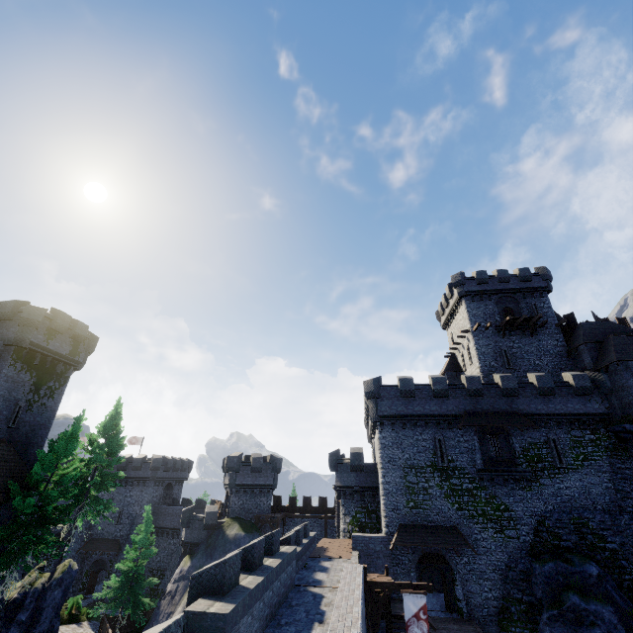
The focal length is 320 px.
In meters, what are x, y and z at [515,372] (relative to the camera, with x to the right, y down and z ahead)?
(22.12, 6.20, 35.12)

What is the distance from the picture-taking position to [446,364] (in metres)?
43.0

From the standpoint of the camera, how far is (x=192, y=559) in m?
33.8

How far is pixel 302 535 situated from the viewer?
22.1 m

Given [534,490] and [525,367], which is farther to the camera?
[525,367]

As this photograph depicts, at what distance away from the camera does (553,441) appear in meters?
26.8

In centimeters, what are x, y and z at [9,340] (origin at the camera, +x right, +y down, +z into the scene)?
(-2593, 205, 2672)

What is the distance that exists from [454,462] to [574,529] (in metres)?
8.94

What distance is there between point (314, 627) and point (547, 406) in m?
26.1

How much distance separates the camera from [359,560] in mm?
24875

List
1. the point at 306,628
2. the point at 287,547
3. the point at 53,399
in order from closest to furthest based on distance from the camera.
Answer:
the point at 306,628
the point at 287,547
the point at 53,399

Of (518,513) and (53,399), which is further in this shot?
(53,399)

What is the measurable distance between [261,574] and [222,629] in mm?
4090

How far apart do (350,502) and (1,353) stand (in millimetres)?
34093

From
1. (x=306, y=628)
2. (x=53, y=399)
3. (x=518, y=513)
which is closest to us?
(x=306, y=628)

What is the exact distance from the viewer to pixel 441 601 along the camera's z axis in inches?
1009

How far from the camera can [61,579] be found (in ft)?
77.7

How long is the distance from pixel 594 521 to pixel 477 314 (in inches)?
858

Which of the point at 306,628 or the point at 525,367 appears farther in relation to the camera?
the point at 525,367

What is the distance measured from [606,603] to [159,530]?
5113cm

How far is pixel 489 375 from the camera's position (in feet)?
116

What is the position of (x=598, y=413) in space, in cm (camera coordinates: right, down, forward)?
(2406, 830, 2697)

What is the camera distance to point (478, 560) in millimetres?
24000
